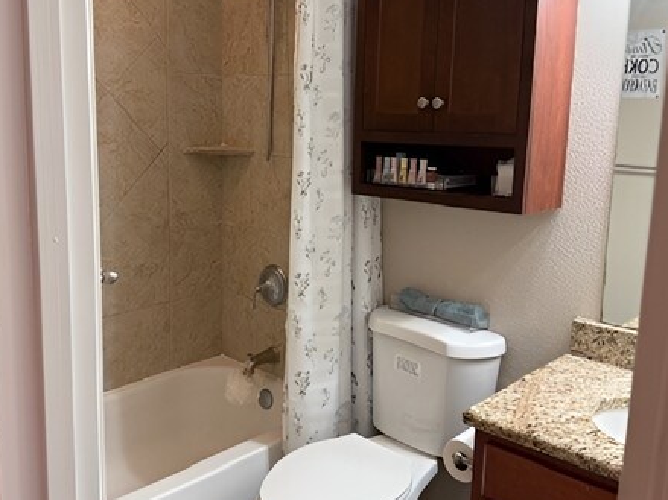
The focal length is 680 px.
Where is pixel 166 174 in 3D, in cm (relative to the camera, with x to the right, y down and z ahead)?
(-66, -30, 265)

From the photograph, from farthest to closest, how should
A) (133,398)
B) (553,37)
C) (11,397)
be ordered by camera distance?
1. (133,398)
2. (553,37)
3. (11,397)

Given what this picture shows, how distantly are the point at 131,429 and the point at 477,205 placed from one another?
5.43ft

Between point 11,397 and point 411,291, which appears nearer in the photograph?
point 11,397

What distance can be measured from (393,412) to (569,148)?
0.95 metres

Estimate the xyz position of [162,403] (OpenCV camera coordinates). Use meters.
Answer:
(-0.70, 0.62, 2.77)

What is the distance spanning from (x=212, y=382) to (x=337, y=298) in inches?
37.6

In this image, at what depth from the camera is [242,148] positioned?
2.73 meters

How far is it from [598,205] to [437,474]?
104cm

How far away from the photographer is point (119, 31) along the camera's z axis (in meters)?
2.40

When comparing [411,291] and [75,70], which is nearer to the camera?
[75,70]

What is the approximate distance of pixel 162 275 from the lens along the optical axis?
8.94 ft

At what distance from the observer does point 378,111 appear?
6.56 ft

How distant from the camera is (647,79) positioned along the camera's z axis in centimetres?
171

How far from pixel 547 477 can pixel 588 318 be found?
0.60m

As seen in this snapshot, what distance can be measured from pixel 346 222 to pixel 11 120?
161 cm

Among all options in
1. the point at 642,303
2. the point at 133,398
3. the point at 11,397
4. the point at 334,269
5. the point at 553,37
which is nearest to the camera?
the point at 642,303

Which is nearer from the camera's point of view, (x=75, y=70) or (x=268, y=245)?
(x=75, y=70)

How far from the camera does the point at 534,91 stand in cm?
169

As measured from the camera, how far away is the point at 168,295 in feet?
9.05

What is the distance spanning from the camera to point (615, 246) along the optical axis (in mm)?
1839

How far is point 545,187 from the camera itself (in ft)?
5.98

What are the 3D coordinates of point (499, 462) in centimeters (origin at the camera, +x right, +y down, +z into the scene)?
(36, 46, 153)
